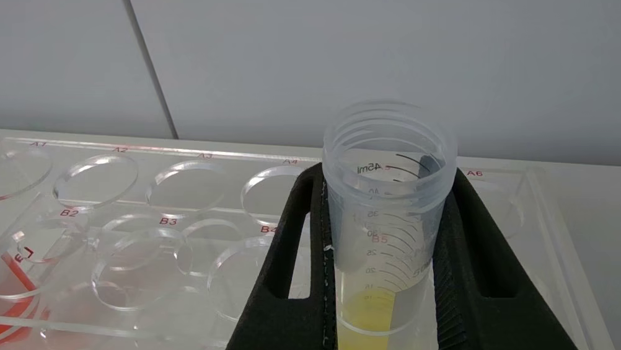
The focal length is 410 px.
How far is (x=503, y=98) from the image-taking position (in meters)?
0.258

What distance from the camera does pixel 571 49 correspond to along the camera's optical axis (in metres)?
0.231

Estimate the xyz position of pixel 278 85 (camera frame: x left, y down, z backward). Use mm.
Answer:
(21, -60, -277)

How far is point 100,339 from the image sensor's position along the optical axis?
187 millimetres

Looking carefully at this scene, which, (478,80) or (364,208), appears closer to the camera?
(364,208)

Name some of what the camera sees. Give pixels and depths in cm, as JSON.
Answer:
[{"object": "yellow-pigment test tube", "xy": [388, 211], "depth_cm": 11.2}]

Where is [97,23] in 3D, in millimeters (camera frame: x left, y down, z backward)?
(133, -94, -269)

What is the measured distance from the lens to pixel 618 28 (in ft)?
0.718

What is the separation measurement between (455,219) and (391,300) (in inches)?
1.50

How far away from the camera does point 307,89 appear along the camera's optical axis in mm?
276

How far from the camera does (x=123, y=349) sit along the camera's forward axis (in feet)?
0.598

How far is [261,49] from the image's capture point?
10.32 inches

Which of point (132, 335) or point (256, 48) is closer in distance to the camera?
point (132, 335)

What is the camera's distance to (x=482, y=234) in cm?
11.1

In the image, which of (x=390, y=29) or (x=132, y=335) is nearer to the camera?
(x=132, y=335)

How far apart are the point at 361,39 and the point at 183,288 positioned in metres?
0.173

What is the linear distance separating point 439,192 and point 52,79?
30.0cm

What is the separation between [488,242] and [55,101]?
32.5 centimetres
